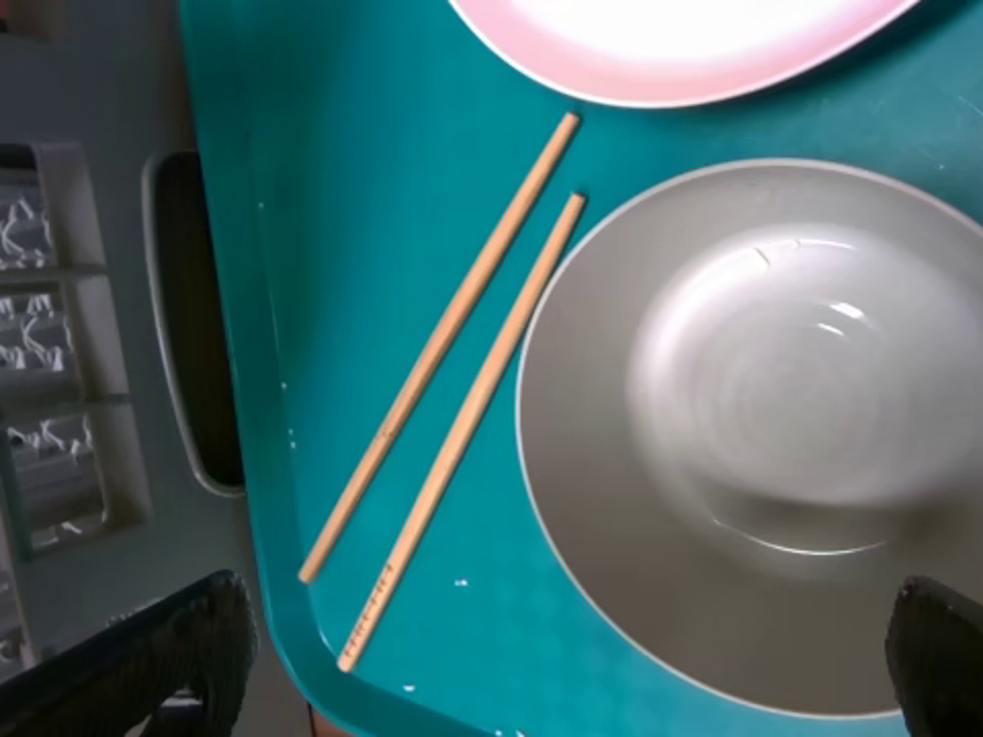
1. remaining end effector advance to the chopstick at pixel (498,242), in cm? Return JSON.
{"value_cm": 14.6}
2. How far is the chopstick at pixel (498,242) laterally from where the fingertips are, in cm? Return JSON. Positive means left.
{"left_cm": 2.4}
